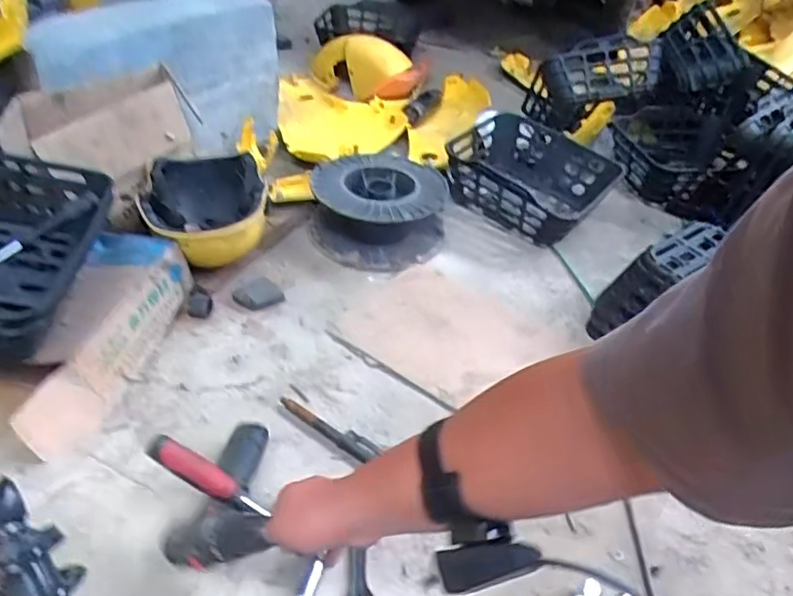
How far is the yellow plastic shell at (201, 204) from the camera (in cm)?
103.9
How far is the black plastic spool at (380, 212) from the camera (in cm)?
117.1
